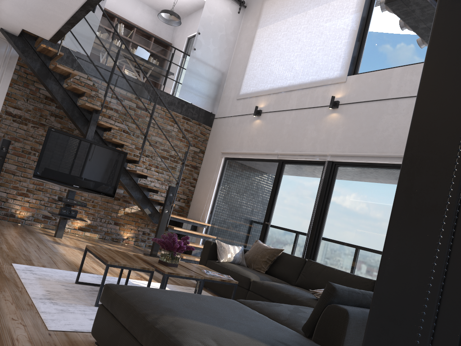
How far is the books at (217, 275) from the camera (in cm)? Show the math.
Opposite edges: (202, 271), (232, 277)
Actual size ≈ 29.1 cm
Size in pixels = √((232 - 202)² + (277 - 271)²) = 31 px
Focal length ≈ 400 px
Depth = focal length × actual size / size in pixels = 400 × 29.1 / 31 = 375.5 cm
